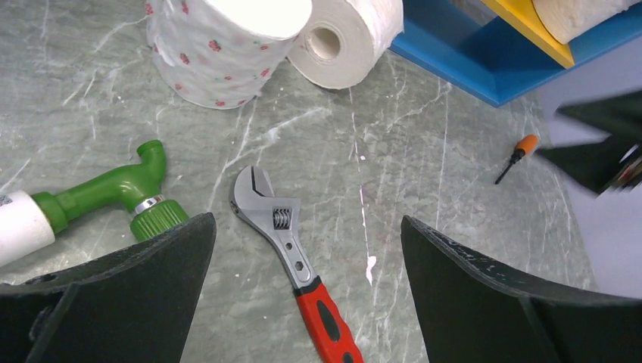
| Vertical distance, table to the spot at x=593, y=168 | 159 millimeters |
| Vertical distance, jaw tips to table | 161 millimeters |
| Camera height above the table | 288 millimeters |
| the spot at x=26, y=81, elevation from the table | 0 millimeters |
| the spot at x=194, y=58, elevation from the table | 57 millimeters |
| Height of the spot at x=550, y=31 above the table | 146 millimeters |
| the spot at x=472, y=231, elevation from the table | 0 millimeters |
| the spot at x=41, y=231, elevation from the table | 40 millimeters |
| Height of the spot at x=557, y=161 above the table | 133 millimeters |
